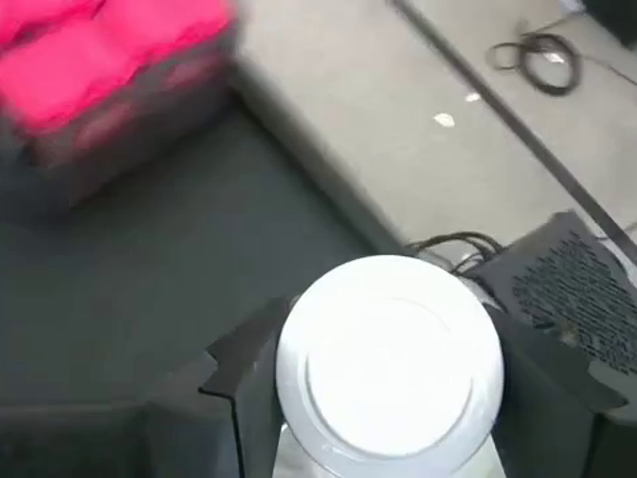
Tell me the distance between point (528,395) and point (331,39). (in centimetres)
161 centimetres

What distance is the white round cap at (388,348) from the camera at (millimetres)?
77 millimetres

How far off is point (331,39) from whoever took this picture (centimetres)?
150 centimetres

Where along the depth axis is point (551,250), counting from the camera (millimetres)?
694 millimetres

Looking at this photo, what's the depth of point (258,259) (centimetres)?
32 centimetres

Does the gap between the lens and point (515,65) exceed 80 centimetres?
Yes

